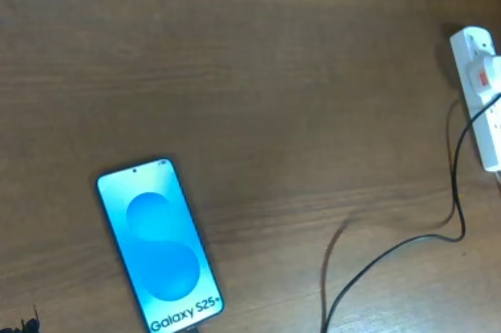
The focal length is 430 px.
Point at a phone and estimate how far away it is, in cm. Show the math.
Position in the image: (140, 191)
Opposite edges: (131, 167), (189, 326)
Span in the image = √((189 - 131)² + (326 - 167)²) = 169 px
Physical span ≈ 15.8 cm
Depth = focal length · physical span / span in the image = 430 · 15.8 / 169 = 40.2 cm
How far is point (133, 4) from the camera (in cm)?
43.6
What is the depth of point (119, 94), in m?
0.41
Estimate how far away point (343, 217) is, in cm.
49.4
